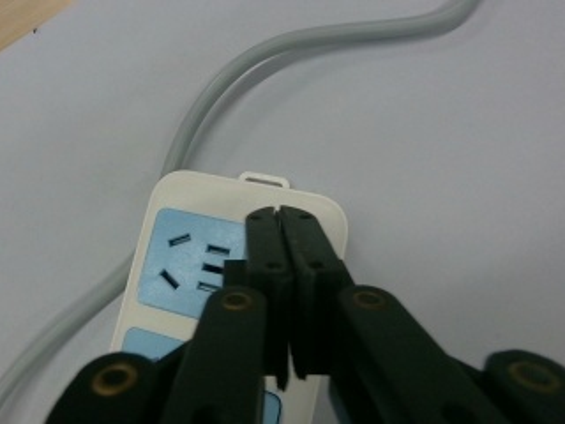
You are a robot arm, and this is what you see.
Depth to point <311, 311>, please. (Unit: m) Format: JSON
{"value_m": 0.078}

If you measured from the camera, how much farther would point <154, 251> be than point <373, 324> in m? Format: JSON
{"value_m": 0.066}

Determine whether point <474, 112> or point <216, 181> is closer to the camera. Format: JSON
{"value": "point <216, 181>"}

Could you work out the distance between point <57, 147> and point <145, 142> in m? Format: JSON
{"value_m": 0.046}

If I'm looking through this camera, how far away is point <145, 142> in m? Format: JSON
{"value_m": 0.172}

